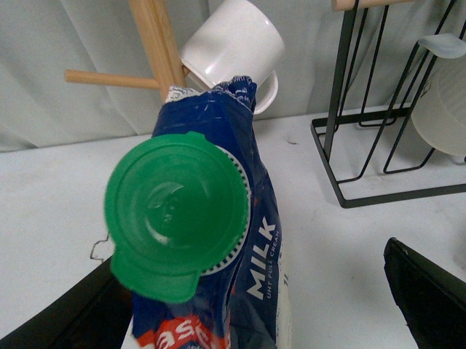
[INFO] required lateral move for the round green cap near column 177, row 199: left
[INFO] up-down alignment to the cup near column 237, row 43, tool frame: up: 2 inches
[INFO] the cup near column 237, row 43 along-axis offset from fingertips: 6 inches
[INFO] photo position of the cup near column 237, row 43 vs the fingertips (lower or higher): higher
